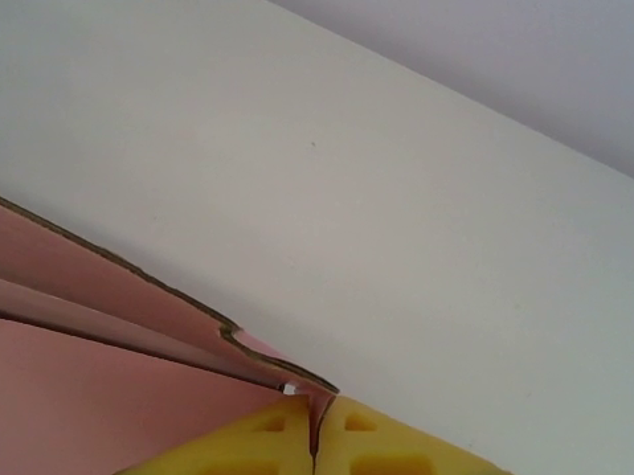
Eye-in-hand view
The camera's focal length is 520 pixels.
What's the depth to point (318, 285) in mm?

264 millimetres

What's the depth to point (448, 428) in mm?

235 millimetres

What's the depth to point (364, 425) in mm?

81 millimetres

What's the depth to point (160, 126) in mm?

302 millimetres

